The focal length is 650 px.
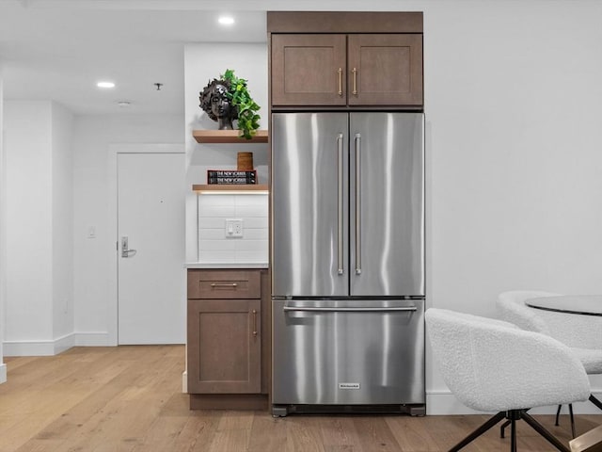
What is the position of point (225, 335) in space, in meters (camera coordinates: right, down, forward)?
(-0.46, 0.67, 3.93)

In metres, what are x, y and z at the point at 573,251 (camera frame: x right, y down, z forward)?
(1.62, 0.15, 3.84)

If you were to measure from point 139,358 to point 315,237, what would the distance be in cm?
287

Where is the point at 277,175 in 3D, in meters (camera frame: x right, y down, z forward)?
(-0.13, -0.29, 3.76)

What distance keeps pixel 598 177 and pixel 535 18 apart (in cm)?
102

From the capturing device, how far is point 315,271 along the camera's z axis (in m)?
3.76

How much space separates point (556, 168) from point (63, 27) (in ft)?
10.3

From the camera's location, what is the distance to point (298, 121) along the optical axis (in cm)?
376

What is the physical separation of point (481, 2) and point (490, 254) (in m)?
1.50

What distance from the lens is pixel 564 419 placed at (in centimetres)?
371

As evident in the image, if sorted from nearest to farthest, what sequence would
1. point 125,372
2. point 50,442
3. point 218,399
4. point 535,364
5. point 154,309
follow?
point 535,364 < point 50,442 < point 218,399 < point 125,372 < point 154,309

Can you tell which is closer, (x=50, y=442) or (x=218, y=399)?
(x=50, y=442)

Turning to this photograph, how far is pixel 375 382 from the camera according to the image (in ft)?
12.3

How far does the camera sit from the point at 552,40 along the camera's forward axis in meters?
3.87

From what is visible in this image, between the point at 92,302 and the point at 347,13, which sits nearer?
the point at 347,13

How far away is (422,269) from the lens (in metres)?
3.76

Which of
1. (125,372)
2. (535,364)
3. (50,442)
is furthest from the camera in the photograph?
(125,372)

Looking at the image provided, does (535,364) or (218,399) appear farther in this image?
(218,399)

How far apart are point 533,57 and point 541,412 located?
82.7 inches

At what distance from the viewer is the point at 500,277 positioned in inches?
151

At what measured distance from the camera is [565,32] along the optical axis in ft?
12.7

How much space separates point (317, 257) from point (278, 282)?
0.27 m

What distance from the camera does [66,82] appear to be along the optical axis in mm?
5391
